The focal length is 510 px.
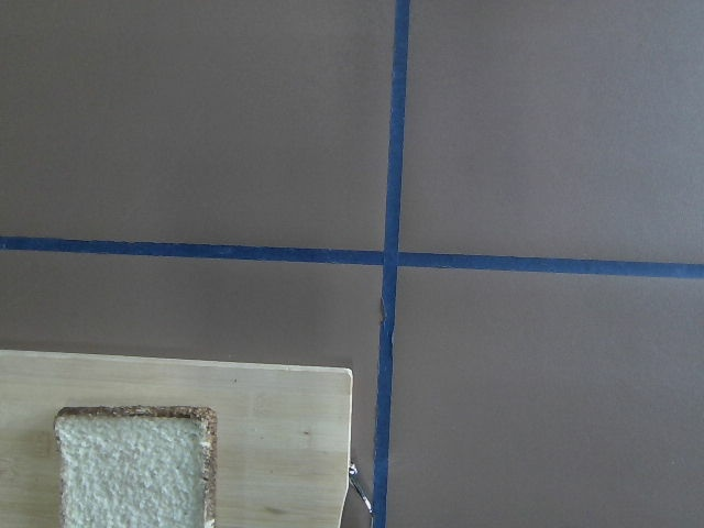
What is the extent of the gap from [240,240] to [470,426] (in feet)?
0.697

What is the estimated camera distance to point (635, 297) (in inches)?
14.05

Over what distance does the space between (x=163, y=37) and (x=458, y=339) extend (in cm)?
30.9

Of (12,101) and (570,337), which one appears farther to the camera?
(12,101)

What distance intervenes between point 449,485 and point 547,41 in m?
0.324

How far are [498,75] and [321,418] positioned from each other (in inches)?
10.74

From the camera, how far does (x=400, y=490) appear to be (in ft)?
1.193

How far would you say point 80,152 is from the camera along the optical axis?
37.9cm

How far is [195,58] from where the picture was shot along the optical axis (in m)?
0.375

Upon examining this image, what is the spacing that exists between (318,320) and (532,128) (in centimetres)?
20.6

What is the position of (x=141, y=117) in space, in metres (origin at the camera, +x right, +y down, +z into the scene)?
(-0.157, -0.108, 0.377)

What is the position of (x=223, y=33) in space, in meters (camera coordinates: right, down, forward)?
(-0.095, -0.169, 0.374)

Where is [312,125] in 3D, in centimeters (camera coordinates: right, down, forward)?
(-2.9, -9.9, 37.0)

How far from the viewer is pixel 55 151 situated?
0.380 m

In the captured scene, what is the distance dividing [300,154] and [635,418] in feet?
0.992

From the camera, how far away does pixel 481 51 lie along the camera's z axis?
1.193ft

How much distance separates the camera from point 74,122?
37.9cm

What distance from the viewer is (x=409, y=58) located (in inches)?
14.43

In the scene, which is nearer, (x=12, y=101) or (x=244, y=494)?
(x=244, y=494)

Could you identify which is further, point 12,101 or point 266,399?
point 12,101

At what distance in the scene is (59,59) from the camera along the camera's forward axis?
38.1 cm
